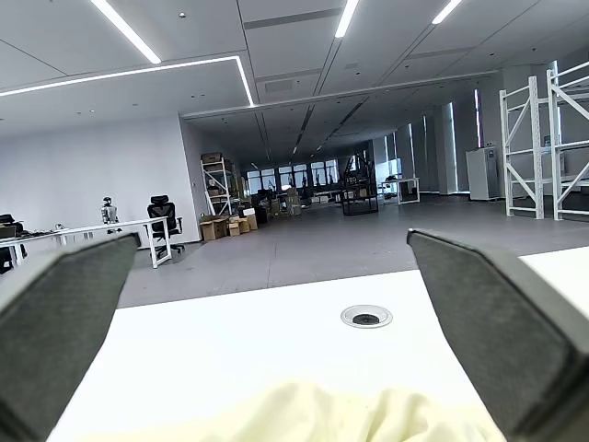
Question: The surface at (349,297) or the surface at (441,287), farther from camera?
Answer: surface at (349,297)

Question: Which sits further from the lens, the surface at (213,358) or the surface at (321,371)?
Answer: surface at (213,358)

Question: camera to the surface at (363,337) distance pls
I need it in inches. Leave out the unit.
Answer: 14.0

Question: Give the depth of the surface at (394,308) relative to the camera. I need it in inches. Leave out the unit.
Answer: 16.3

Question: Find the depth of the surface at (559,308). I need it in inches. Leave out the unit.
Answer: 1.8

